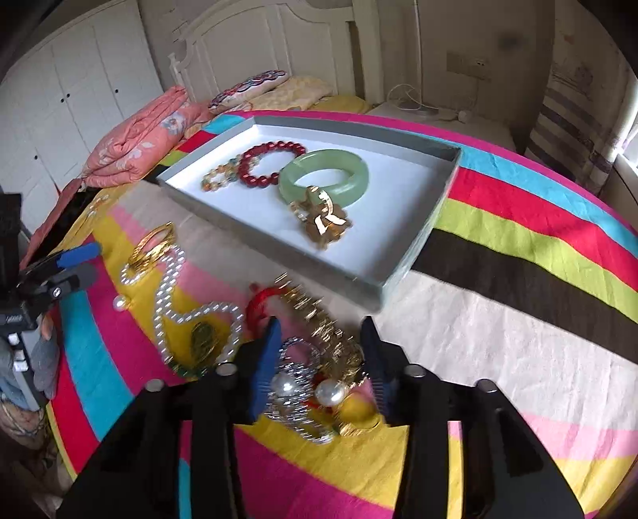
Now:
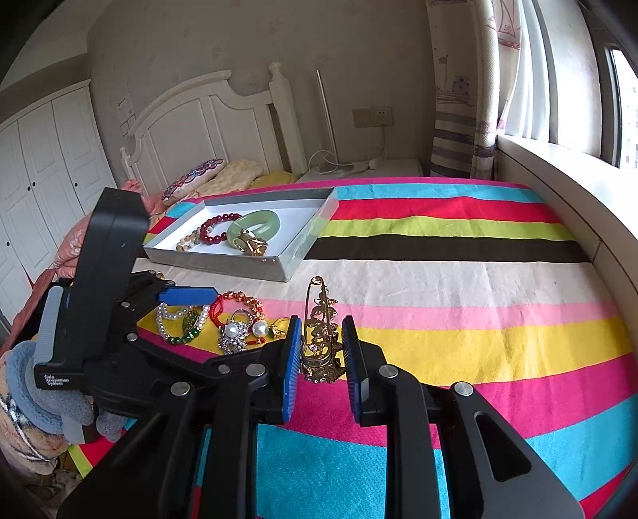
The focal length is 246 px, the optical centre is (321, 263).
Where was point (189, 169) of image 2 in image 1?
[244, 78]
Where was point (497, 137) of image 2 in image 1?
[618, 155]
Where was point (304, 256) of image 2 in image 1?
[411, 265]
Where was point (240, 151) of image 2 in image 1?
[308, 66]
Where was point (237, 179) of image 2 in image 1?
[299, 95]
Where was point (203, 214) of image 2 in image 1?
[250, 136]
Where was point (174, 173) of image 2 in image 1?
[228, 82]
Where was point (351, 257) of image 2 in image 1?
[484, 291]
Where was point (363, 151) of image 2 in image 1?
[451, 98]
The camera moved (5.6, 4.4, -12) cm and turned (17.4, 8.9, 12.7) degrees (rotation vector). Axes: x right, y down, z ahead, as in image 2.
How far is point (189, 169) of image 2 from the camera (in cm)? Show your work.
Match in image 1: (244, 78)
Lens distortion: too large to triangulate
Estimated depth ≈ 129.9 cm
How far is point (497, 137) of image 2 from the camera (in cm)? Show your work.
Match in image 1: (618, 155)
Lens distortion: too large to triangulate
Estimated depth ≈ 41.2 cm
